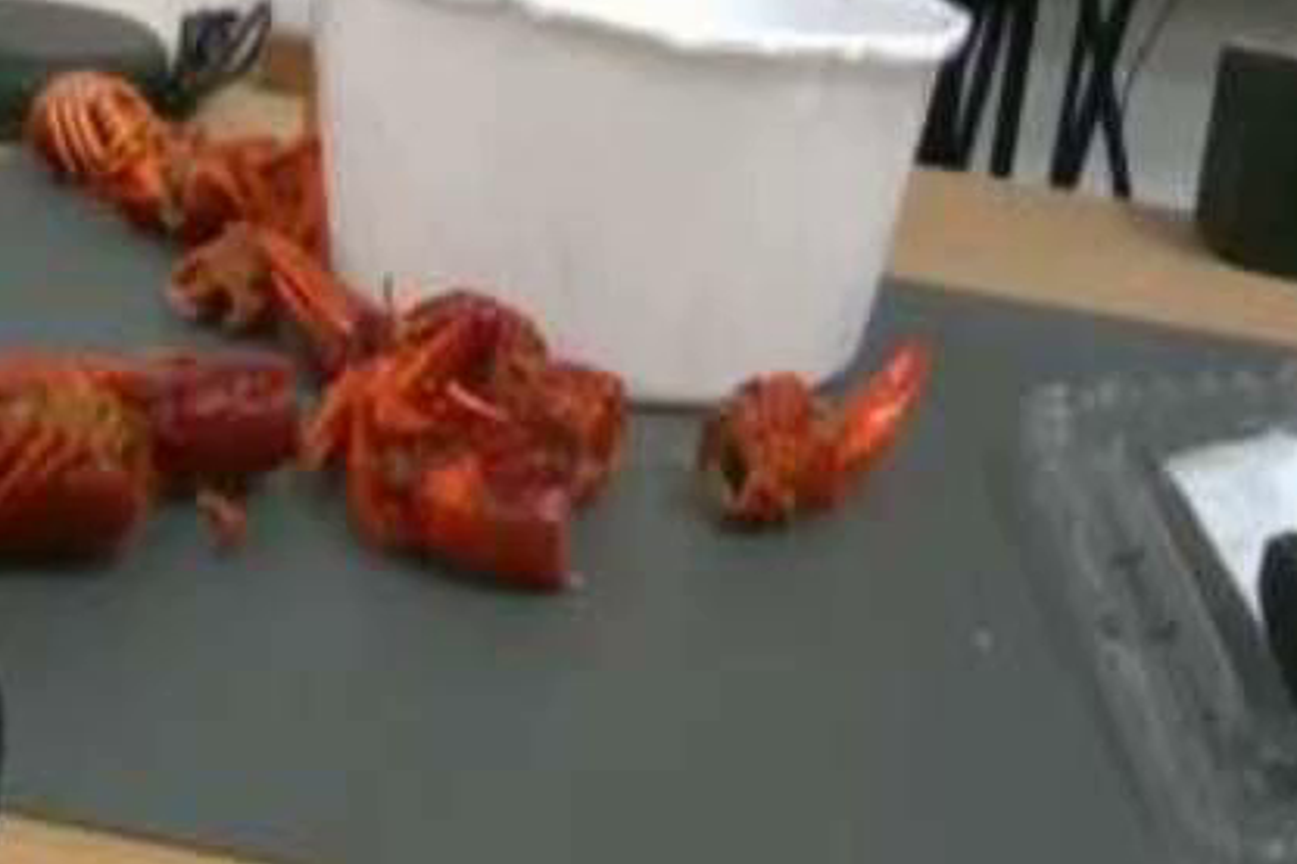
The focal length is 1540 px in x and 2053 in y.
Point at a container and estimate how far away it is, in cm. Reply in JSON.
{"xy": [615, 126], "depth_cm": 42.3}
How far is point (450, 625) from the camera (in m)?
0.340
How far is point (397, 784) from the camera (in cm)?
28.8
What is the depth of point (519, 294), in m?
0.447
